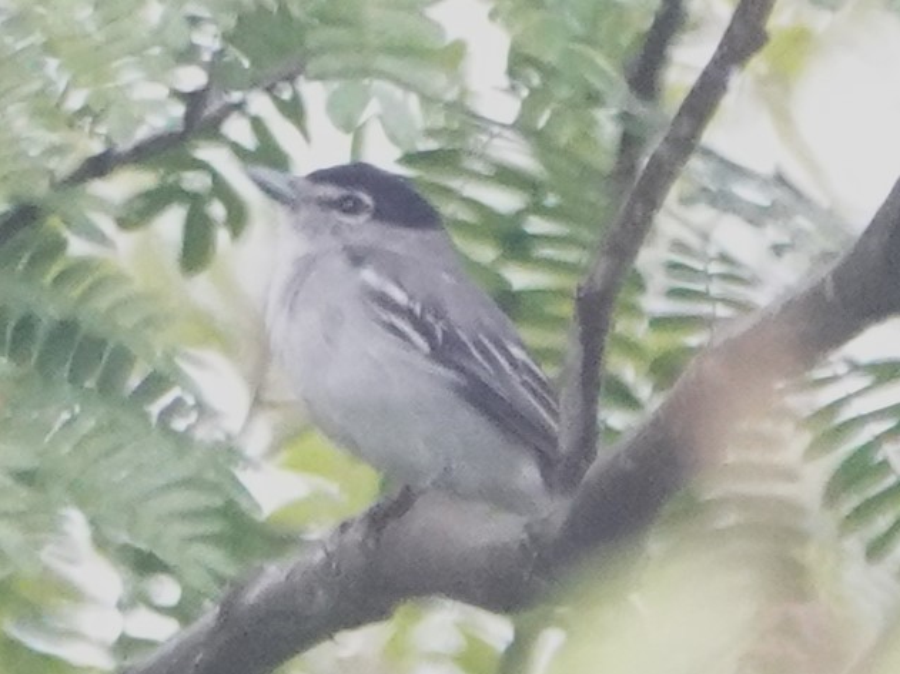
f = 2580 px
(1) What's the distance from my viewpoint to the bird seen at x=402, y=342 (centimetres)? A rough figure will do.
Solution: Somewhere near 72 centimetres.
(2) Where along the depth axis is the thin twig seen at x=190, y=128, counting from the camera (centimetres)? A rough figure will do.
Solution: Somewhere near 55 centimetres.
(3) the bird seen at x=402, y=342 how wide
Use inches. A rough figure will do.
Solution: Close to 2 inches.
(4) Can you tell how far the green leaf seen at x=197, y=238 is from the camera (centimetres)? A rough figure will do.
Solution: It's 59 centimetres away.
